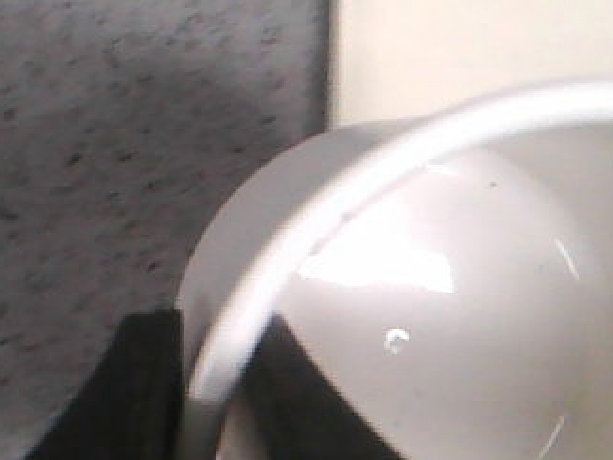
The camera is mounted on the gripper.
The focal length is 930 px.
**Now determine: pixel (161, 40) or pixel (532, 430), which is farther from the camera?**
Pixel (161, 40).

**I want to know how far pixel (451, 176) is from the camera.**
18.4 cm.

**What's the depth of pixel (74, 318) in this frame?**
22.7 cm.

